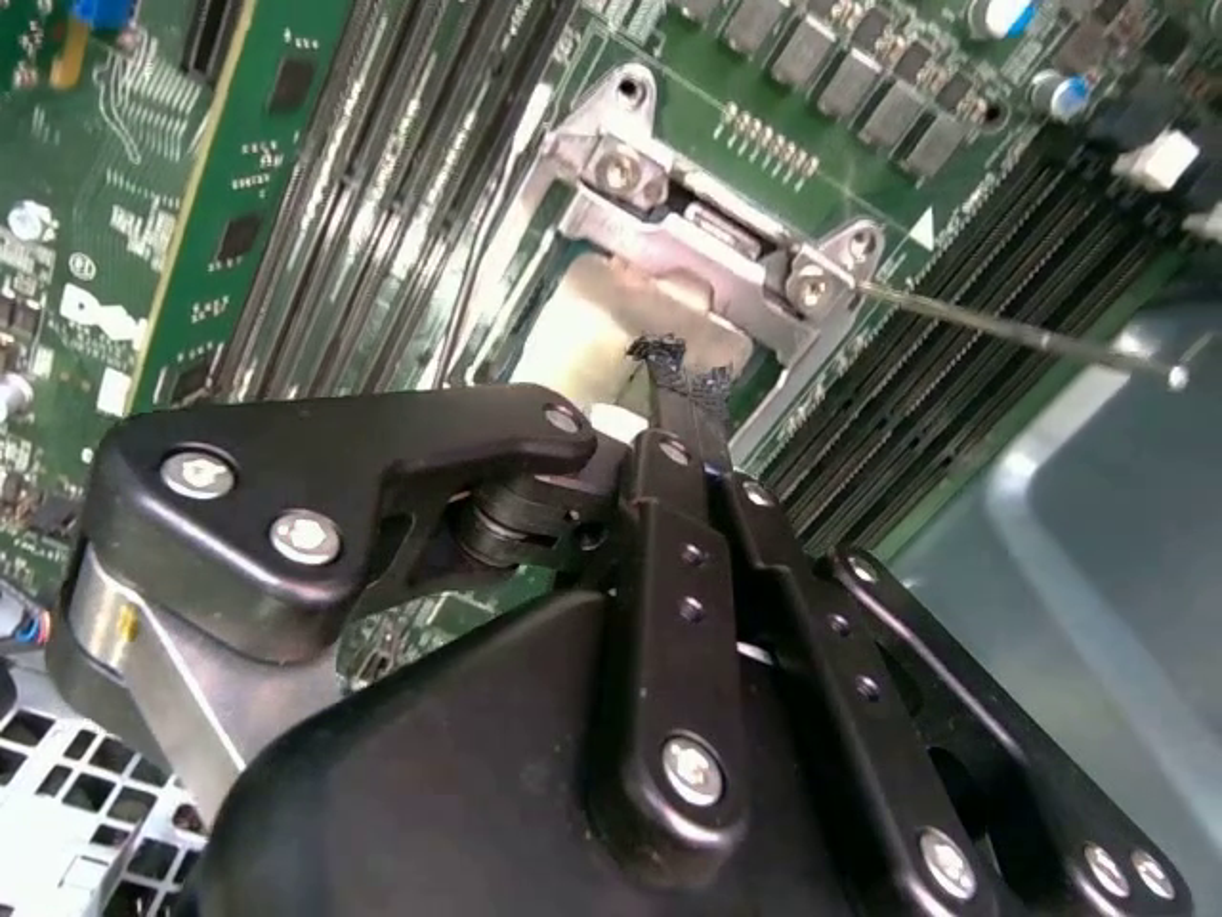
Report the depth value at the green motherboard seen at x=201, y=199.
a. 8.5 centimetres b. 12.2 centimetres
b.
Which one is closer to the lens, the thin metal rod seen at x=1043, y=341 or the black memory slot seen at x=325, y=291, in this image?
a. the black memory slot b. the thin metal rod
b.
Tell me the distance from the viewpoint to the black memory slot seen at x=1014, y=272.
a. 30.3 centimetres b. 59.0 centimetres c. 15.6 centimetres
c.
